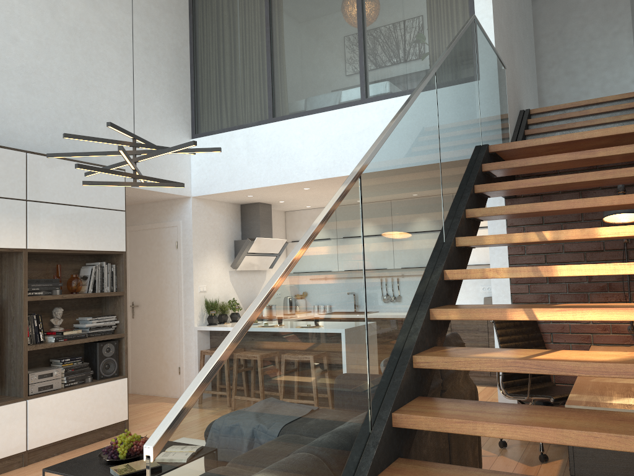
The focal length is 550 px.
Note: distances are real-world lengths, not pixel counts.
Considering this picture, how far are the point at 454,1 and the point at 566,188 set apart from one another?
263cm

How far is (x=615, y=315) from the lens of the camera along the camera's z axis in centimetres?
213

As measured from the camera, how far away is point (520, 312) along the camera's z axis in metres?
2.30

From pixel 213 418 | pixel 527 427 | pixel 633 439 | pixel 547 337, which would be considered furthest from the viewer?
pixel 547 337

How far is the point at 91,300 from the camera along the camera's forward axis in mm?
5261

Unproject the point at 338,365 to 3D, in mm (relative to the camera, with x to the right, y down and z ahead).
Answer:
(72, 414, 1788)

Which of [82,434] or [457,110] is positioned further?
[82,434]

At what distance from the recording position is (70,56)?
207 inches

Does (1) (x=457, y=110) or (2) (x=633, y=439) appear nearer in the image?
(2) (x=633, y=439)

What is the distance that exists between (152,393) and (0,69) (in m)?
4.01

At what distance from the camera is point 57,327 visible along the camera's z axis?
4820mm

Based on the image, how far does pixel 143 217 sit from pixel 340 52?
323 centimetres

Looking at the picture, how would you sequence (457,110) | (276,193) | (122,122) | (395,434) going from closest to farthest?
(395,434)
(457,110)
(122,122)
(276,193)

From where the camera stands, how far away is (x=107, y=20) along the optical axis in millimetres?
5677

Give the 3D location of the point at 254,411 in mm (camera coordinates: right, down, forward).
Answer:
(-158, 435, 1376)

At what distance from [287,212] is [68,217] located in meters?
4.05

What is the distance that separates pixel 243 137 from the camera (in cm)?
626

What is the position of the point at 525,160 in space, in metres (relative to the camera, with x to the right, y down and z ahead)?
(1.33, -0.49, 3.52)

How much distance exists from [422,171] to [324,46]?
362 cm

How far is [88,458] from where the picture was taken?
3.30m

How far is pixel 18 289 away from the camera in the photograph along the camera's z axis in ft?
14.4

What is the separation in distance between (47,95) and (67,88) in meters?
0.24

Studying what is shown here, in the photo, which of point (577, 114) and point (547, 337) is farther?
point (577, 114)
